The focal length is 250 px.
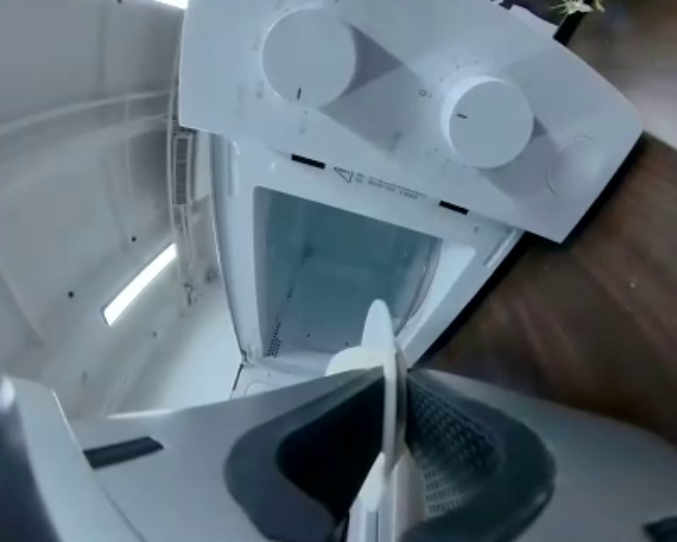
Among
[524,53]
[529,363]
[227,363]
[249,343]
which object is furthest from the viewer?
[227,363]

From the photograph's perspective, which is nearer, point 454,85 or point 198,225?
point 454,85

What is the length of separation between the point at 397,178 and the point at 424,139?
2.5 cm

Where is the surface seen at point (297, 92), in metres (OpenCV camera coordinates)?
(-0.019, -0.069, 0.088)

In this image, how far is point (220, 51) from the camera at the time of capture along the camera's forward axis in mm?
93

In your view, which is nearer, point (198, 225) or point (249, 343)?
point (249, 343)

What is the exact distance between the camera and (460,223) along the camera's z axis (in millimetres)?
171

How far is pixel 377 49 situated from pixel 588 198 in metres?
0.143

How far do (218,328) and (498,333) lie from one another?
4512 millimetres

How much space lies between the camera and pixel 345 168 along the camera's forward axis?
12.6 centimetres

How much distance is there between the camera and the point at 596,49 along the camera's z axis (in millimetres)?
96

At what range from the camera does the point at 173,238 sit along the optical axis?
347.5 centimetres

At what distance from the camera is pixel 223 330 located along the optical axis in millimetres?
4100

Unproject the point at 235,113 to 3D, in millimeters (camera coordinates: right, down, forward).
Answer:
(-55, -76, 115)

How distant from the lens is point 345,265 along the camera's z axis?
0.561m

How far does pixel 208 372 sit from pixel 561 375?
4.292 m

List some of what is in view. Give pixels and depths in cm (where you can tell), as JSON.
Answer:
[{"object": "dish", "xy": [379, 328]}, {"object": "microwave", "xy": [389, 92], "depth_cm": 9.4}]

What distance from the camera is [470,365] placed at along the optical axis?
9.09 inches
